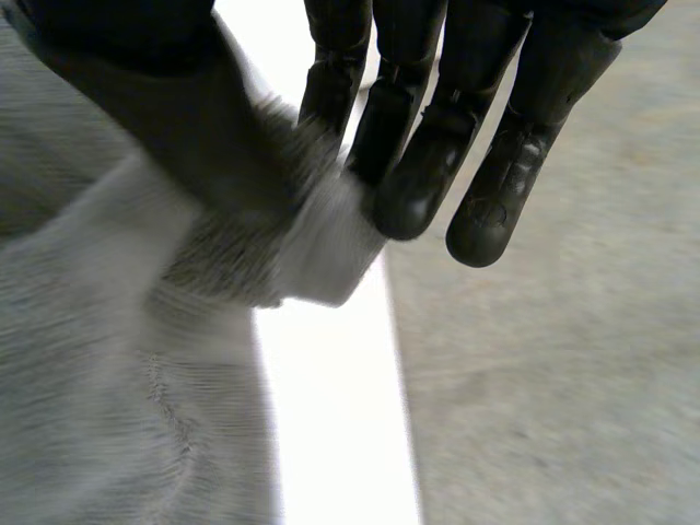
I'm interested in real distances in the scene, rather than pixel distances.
How much is the distance from point (286,44) to point (461,462)? Tell me briefly. -> They're about 59.3 centimetres apart.
Compare the depth of point (357,59) and point (461,462); which is closer to the camera? Tell me briefly. -> point (357,59)
does point (469,388) exceed 90 centimetres in distance from the camera -> nope
How long would a straight line from point (505,499) to point (617,349) be? Tell me briefly. -> Around 24.2 centimetres, point to point.
